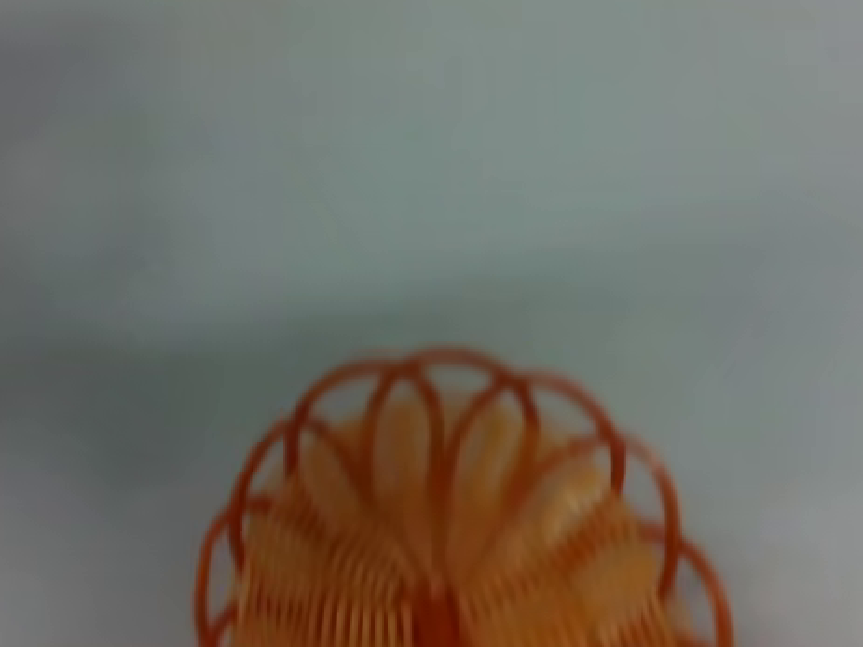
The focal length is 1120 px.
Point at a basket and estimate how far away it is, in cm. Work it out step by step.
Pixel: (446, 560)
Edge pixels: (200, 559), (703, 559)
Size in the image = 703 − 200 = 503 px
True size ≈ 13.7 cm
Depth = focal length × true size ÷ size in the image = 1120 × 13.7 ÷ 503 = 30.5 cm
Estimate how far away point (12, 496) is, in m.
0.312
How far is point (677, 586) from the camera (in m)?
0.307
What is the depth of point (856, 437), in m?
0.330
